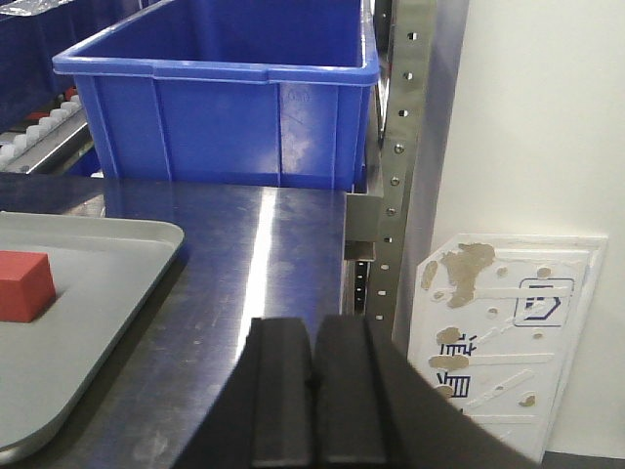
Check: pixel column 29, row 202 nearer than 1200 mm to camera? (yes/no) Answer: Yes
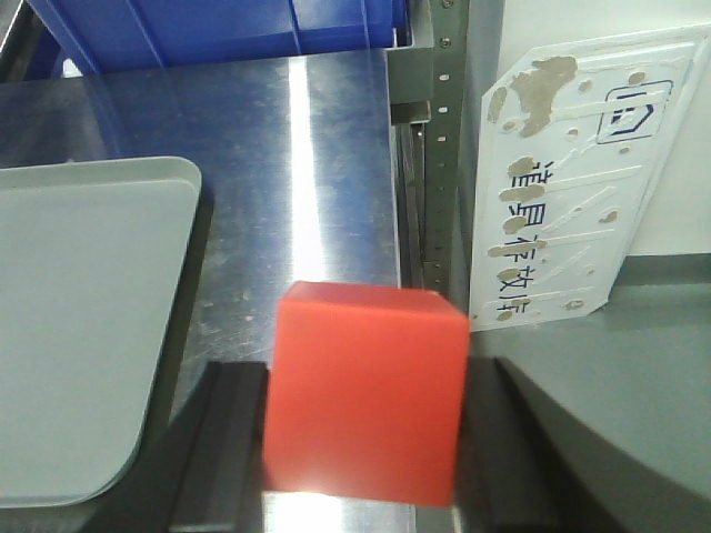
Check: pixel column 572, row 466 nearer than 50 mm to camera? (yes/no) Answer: No
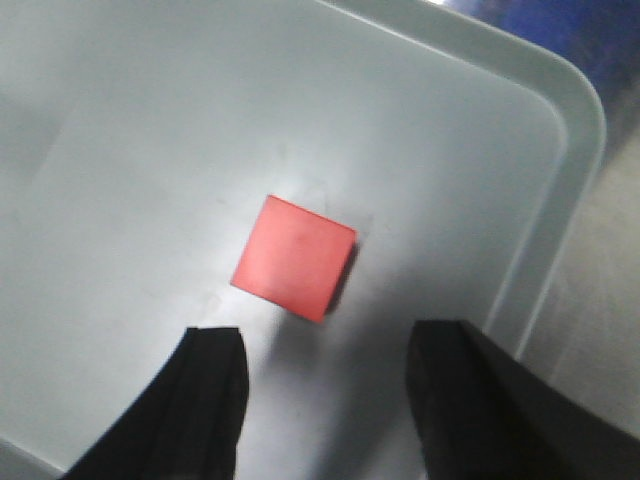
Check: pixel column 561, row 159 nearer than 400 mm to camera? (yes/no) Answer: Yes
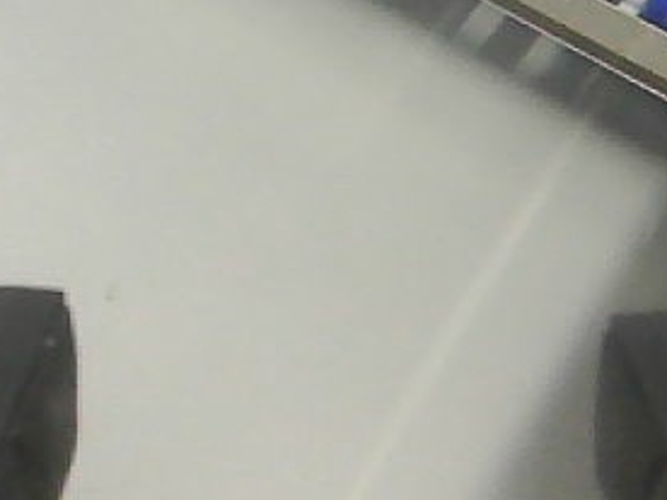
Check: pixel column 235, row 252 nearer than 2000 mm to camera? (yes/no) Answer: Yes
